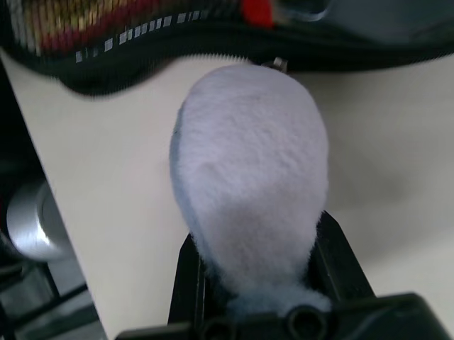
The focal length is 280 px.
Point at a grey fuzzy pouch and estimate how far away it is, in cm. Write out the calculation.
Pixel: (247, 176)
Opposite edges: (174, 192), (327, 188)
Span in pixels = sqrt((327 - 174)**2 + (192 - 188)**2) = 153 px
True span ~ 3.6 cm
Depth = focal length * true span / span in pixels = 280 * 3.6 / 153 = 6.6 cm
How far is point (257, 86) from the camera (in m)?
0.067
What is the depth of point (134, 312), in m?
0.140
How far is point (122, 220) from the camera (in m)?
0.142
